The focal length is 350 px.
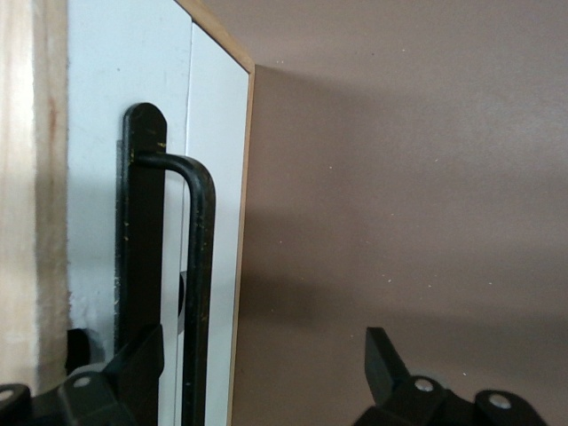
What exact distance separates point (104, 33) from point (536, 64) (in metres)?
0.287

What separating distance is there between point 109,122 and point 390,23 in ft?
0.777

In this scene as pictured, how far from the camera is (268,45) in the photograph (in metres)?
0.293

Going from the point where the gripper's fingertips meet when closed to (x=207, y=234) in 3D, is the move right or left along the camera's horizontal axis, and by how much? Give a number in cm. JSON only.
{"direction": "left", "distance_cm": 2.3}

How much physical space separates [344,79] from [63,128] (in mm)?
227

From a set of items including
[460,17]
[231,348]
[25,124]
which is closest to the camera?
[25,124]

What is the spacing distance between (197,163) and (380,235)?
19.1 centimetres

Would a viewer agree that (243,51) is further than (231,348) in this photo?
No

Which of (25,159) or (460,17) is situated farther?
(460,17)

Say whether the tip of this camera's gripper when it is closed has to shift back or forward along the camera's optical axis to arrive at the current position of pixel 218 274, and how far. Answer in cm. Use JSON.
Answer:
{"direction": "forward", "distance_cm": 11.1}

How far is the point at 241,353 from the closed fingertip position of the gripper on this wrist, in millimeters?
184

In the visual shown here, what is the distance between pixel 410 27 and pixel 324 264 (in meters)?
0.205

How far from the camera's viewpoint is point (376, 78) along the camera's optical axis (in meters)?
0.279

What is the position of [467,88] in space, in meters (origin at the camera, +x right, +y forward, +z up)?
(0.140, 0.265, 0.100)

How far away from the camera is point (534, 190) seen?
0.263 m

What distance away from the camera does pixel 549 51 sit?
0.251m

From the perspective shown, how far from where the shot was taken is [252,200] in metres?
0.312

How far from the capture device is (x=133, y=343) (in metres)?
0.129

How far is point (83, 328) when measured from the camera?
0.427 ft

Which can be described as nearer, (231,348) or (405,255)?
(405,255)

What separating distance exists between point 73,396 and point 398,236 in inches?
9.77

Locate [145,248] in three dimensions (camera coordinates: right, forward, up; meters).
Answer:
(-0.065, 0.158, -0.014)

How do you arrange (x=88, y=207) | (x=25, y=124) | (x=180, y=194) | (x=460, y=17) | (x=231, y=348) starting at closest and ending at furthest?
1. (x=25, y=124)
2. (x=88, y=207)
3. (x=180, y=194)
4. (x=460, y=17)
5. (x=231, y=348)

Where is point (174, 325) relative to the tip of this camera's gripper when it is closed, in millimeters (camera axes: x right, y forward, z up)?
(-51, 24, 3)

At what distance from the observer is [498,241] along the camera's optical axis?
272 millimetres

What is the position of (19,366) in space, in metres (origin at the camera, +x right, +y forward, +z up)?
(-0.086, 0.109, -0.048)

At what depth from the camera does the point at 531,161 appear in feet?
0.857
